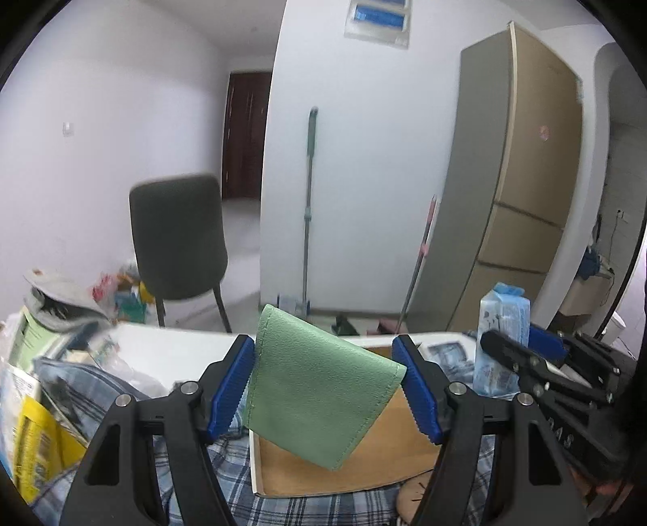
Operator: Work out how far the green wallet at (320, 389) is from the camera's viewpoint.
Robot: Around 0.105 metres.
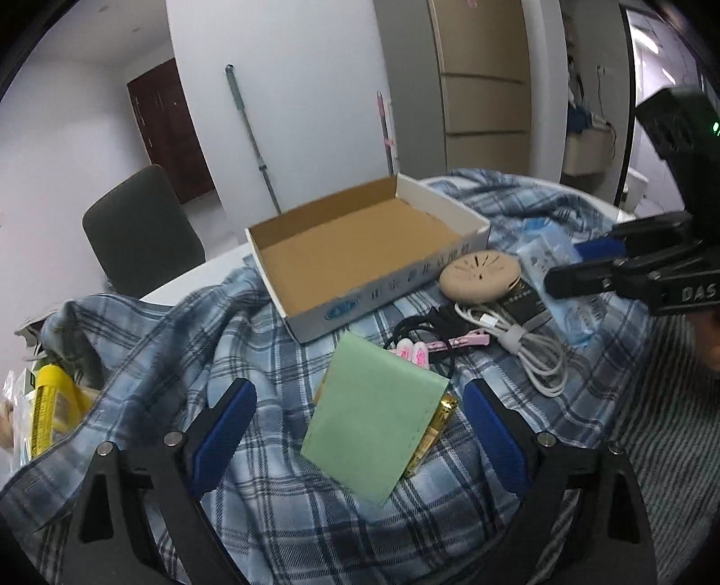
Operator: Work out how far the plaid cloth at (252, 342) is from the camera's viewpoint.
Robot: Around 0.251 metres.
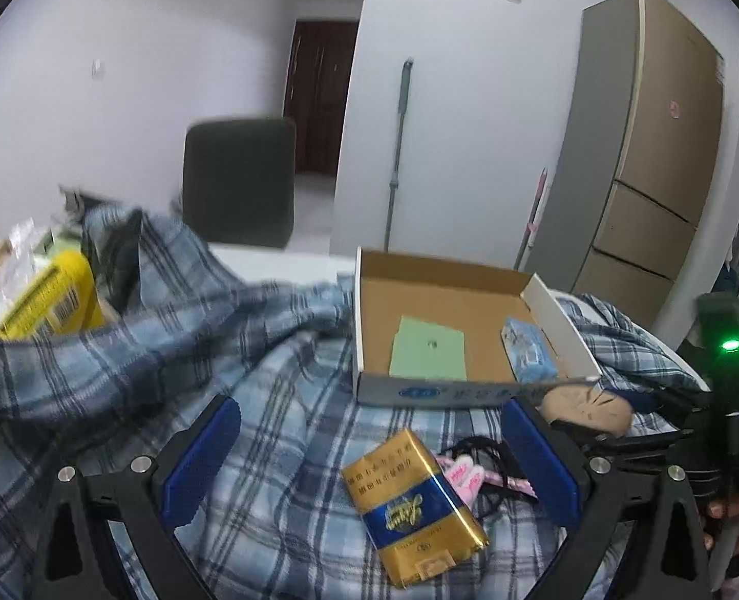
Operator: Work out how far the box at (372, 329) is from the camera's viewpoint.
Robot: Around 0.308 metres.
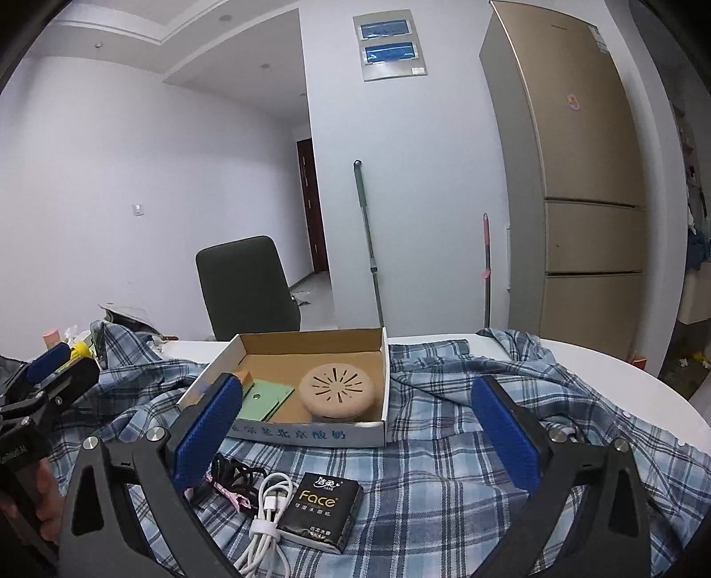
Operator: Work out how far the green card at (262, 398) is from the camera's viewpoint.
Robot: Around 0.314 metres.
